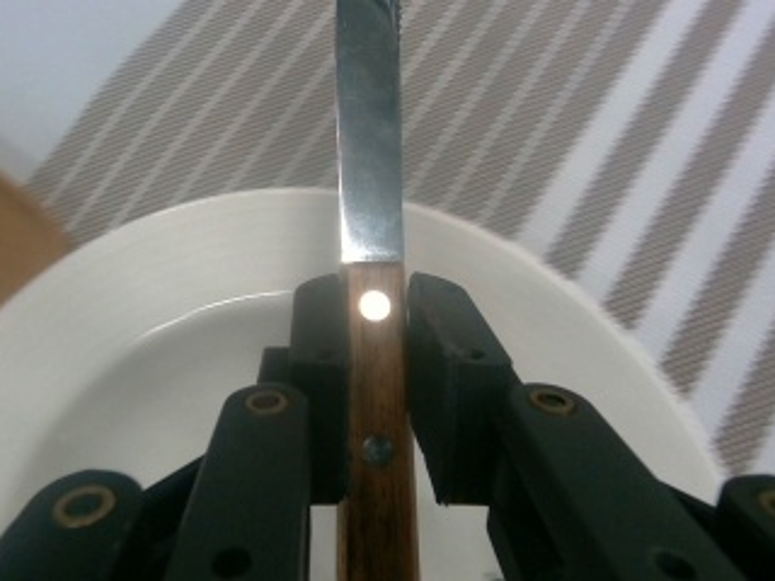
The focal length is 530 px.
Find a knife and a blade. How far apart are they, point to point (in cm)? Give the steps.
Knife: pixel (376, 541), depth: about 8.4 cm
Blade: pixel (376, 59), depth: about 9.4 cm
Offset in the image plane: about 8.2 cm
Depth offset = 9.4 - 8.4 = 1.0 cm
Distance = sqrt(offset in the image plane^2 + depth offset^2) = sqrt(8.2^2 + 1.0^2) = 8.3 cm
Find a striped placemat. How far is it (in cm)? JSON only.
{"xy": [623, 134], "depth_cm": 17.7}
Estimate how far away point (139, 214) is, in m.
0.179
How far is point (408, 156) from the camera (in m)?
0.180
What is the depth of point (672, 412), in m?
0.122
